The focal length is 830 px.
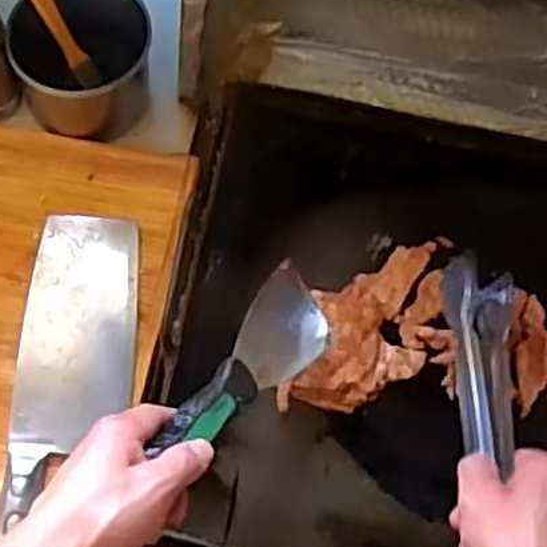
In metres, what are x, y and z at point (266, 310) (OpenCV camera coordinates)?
(-0.008, 0.028, 0.629)

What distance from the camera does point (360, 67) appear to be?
2.736ft

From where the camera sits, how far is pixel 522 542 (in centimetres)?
48.2

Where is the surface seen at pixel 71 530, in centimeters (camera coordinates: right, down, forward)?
(-11.0, 13.9, 43.7)

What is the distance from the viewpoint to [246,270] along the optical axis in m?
0.718

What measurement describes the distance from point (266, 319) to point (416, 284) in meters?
0.167

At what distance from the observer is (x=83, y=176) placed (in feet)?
2.370

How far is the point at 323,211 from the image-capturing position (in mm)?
748

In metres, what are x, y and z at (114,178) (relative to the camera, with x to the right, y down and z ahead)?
(-0.143, -0.085, 0.725)

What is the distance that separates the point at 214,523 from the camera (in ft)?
2.119

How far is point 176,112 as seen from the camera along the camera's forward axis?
77.2 centimetres

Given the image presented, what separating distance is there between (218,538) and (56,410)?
0.159 meters

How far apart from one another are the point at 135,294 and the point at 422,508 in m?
0.283

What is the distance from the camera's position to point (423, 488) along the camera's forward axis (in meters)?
0.676

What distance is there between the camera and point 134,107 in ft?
2.467
